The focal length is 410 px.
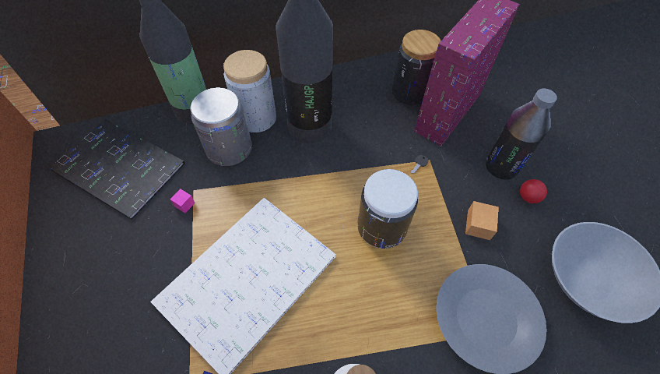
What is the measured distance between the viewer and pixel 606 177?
762 mm

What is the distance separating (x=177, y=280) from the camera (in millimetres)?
638

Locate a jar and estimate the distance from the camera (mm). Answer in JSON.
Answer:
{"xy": [221, 126], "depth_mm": 676}

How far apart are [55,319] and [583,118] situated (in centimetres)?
102.3

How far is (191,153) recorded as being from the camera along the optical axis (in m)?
0.78

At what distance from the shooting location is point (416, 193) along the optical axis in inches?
23.57

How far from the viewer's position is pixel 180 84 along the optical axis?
2.422 ft

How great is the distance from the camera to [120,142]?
2.577 ft

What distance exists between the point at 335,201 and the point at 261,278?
189 millimetres

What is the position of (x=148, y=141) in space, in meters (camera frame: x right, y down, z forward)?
(-0.356, -0.089, 0.799)

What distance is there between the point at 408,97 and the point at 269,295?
0.48m

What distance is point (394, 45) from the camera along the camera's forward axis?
3.681 feet

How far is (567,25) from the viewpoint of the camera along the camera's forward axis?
3.284 feet

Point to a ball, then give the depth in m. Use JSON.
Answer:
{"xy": [533, 191], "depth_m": 0.700}

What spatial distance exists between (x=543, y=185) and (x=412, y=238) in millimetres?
247

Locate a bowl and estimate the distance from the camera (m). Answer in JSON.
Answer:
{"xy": [606, 272], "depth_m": 0.659}

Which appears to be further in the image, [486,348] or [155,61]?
[155,61]

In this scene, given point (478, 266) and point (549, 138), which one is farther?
point (549, 138)

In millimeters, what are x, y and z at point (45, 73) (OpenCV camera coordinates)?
(-606, -241, 869)

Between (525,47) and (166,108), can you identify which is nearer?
(166,108)
